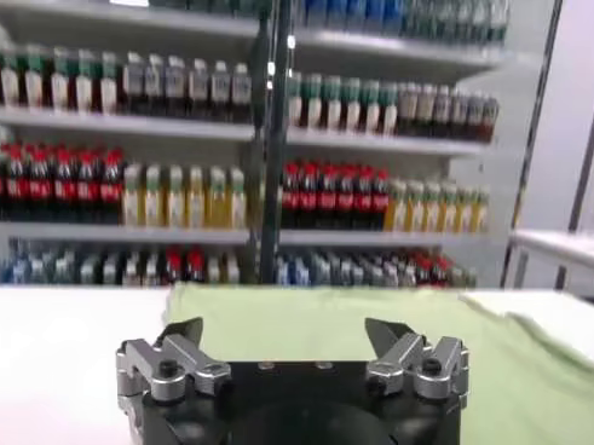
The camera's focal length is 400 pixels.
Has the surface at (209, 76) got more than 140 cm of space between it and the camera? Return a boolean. false
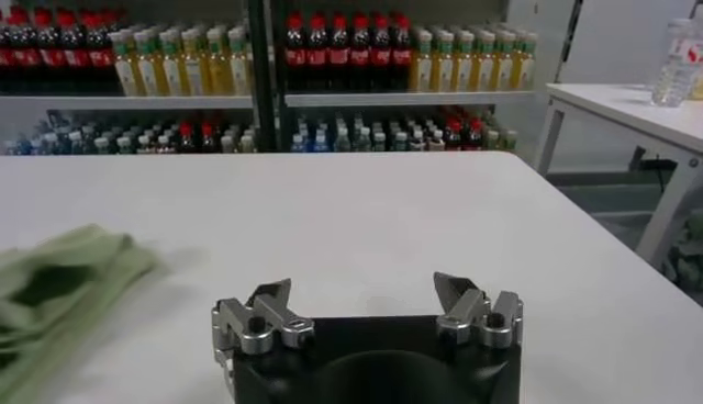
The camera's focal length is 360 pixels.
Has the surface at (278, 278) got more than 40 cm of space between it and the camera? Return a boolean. false
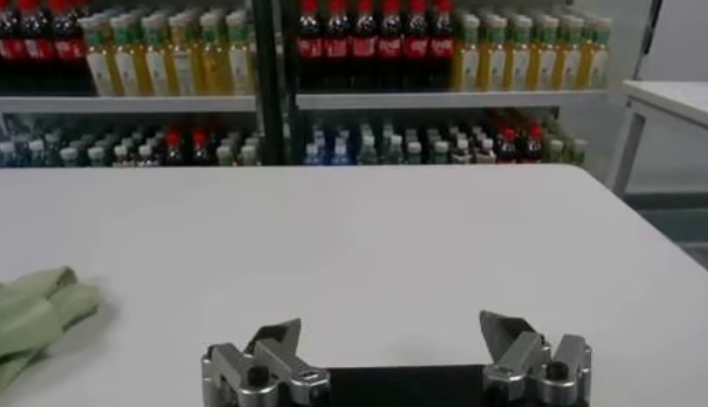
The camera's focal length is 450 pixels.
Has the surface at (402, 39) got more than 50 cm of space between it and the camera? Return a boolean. true
